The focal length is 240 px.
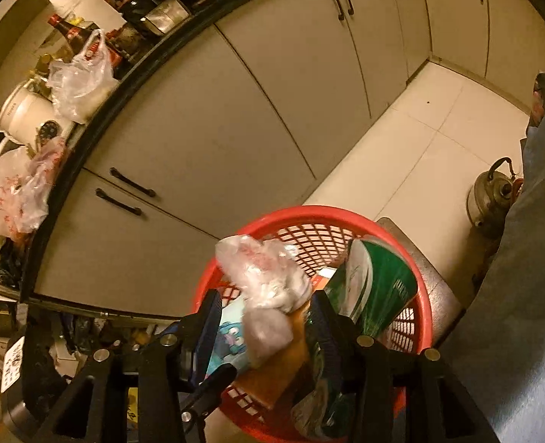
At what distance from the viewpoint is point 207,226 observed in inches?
26.84

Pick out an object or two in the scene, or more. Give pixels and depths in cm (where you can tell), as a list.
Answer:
- red basket (418, 272)
- crumpled bag (265, 272): 17.1 cm

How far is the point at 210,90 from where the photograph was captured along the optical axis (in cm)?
43.7

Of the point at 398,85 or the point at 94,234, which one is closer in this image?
the point at 94,234

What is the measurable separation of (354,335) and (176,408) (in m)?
0.071

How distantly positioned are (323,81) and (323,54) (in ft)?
0.302

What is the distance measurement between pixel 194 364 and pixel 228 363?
0.081 m

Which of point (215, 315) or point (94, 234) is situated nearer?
point (215, 315)

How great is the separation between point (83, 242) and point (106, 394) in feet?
1.821

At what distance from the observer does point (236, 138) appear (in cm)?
56.2

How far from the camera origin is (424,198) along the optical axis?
75.7 cm

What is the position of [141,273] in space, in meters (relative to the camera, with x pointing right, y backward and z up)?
(-0.389, -0.608, -0.152)

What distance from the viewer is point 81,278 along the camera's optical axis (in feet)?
1.516

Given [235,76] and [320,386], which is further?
[235,76]

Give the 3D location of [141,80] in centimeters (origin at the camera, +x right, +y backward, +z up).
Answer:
(-23.8, -32.9, 26.6)

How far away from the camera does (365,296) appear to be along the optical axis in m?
0.109

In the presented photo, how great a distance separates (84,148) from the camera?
324 millimetres

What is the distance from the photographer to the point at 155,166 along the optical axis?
465 mm
